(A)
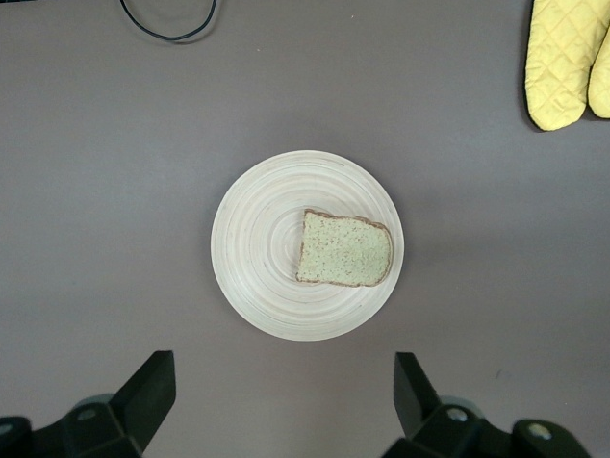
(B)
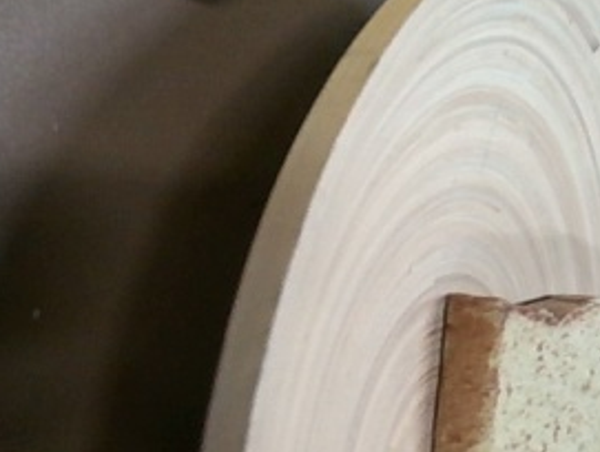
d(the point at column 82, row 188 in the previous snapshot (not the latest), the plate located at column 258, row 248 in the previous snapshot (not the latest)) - 30.7 cm
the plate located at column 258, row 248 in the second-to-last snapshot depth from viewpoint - 60.4 cm
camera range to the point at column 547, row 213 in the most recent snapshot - 29.0 cm
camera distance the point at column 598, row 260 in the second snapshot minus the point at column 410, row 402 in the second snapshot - 9.2 cm
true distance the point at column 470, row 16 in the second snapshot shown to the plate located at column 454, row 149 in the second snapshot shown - 3.6 cm
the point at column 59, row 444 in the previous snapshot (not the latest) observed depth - 9.7 cm
